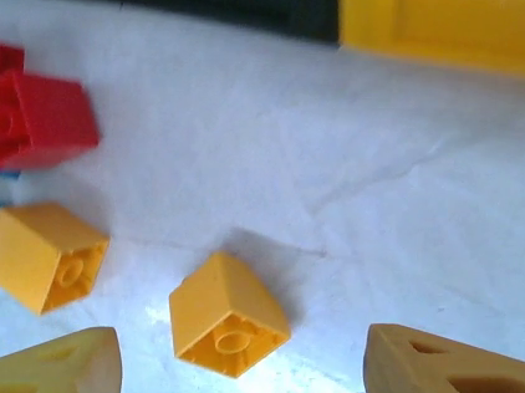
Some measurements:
**Estimate how far the yellow bin at (x=488, y=8) sits to the left or right of the gripper tips. A rough figure will do. Write numbers in words.**
Six centimetres right

**Homework: in the wrist camera image, how far above or below the gripper axis is the yellow bin at (x=488, y=8)? A rough figure will do. Write numbers in words.**
Six centimetres up

**How much reach is still needed along the approach axis to get level with the yellow-orange brick at (x=228, y=315)? A rough figure will do. Write numbers in words.**
Six centimetres

**Follow the gripper's pointing line: does it get within 2 centimetres of the yellow-orange brick at (x=228, y=315)?**
No

